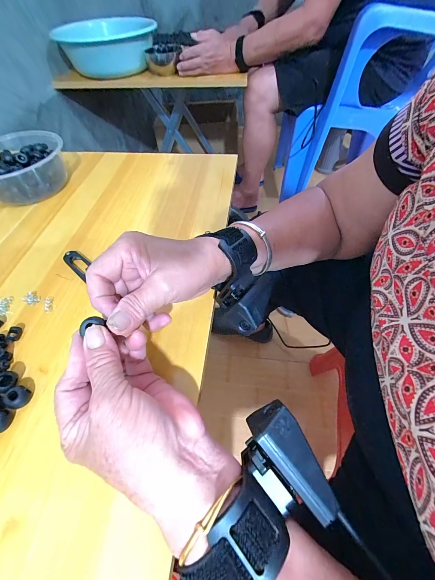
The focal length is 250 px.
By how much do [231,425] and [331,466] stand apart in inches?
9.61

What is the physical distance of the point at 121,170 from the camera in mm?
405

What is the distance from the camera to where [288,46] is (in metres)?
0.538

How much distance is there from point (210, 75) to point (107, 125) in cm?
49.7

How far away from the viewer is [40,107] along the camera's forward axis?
25.36 inches

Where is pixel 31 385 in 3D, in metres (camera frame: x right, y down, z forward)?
(-0.161, 0.083, 0.213)

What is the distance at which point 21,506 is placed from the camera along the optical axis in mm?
168

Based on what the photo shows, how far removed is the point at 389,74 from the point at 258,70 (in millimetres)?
322

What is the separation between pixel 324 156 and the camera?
3.588 ft

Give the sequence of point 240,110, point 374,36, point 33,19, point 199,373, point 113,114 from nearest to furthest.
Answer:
point 199,373 → point 374,36 → point 33,19 → point 113,114 → point 240,110

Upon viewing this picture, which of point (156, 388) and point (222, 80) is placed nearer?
point (156, 388)

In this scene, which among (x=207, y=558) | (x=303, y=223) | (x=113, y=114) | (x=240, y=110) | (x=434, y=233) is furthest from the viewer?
(x=240, y=110)

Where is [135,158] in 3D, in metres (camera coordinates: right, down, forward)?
(-0.141, -0.227, 0.424)

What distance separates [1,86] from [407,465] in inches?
34.95

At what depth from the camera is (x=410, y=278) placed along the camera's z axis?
16.6cm

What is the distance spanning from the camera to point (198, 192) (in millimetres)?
367

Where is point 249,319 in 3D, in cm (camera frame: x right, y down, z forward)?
(2.8, 2.6, 21.4)

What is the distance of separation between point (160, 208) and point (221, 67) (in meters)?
0.505

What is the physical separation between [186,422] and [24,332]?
19.9 cm

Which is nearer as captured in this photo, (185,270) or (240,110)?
(185,270)

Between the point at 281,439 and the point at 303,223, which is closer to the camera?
the point at 281,439

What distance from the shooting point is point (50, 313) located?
25.6 cm

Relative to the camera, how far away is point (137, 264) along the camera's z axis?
18.0 centimetres
